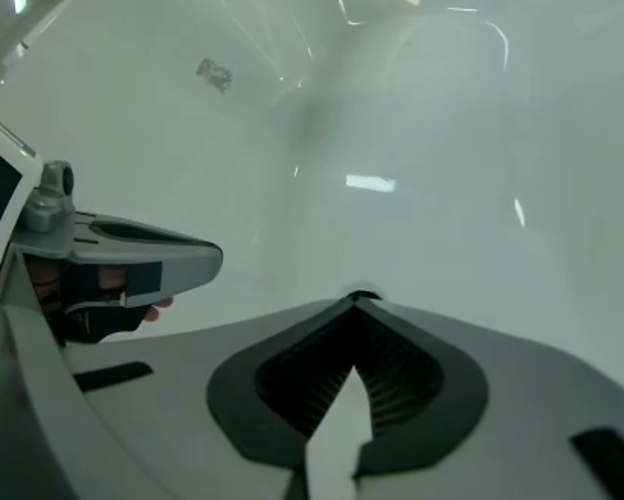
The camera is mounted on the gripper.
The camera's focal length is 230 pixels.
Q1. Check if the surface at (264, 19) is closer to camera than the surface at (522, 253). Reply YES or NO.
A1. NO.

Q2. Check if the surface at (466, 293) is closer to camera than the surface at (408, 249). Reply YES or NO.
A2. YES.

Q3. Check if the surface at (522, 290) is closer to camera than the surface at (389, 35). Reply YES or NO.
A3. YES.

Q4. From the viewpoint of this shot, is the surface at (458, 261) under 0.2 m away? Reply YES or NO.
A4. NO.

